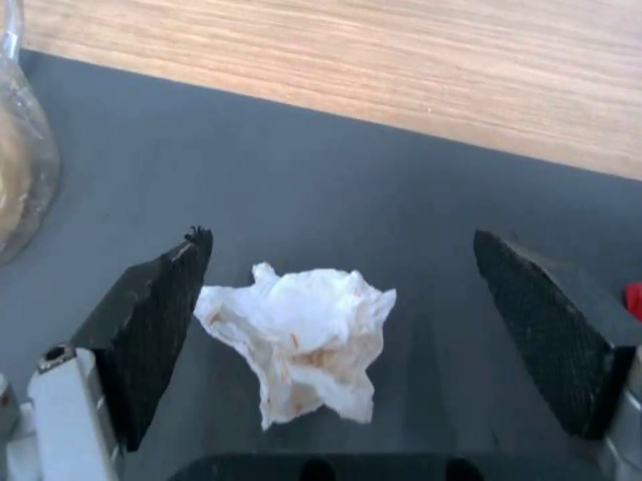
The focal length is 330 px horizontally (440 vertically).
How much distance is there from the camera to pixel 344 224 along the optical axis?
6.39 inches

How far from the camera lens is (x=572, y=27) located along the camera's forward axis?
29.2 cm

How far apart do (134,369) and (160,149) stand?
0.115 meters

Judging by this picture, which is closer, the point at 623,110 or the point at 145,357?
the point at 145,357

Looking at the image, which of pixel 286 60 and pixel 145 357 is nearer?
pixel 145 357

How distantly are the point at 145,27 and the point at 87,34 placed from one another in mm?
34

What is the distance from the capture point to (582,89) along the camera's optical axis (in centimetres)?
24.7

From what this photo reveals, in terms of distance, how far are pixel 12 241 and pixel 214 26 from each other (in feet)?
0.509

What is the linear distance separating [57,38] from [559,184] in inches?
12.43

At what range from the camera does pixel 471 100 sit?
0.735 ft

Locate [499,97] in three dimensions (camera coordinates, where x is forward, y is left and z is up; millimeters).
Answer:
(230, -126, 74)

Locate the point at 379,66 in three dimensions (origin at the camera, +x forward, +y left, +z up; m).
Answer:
(0.229, -0.040, 0.090)

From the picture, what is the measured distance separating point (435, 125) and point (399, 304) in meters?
0.104

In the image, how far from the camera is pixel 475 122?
21.4 centimetres

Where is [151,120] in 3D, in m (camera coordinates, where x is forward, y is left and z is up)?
(0.177, 0.094, 0.047)

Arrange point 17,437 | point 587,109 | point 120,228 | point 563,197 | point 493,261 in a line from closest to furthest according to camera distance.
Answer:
point 17,437 → point 493,261 → point 120,228 → point 563,197 → point 587,109

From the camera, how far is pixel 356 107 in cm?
20.5

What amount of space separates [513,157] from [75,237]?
0.237 metres

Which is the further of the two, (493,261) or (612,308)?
(493,261)

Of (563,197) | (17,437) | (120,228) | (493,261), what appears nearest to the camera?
(17,437)

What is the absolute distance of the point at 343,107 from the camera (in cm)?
20.4

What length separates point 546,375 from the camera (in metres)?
0.087

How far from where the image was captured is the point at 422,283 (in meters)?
0.153
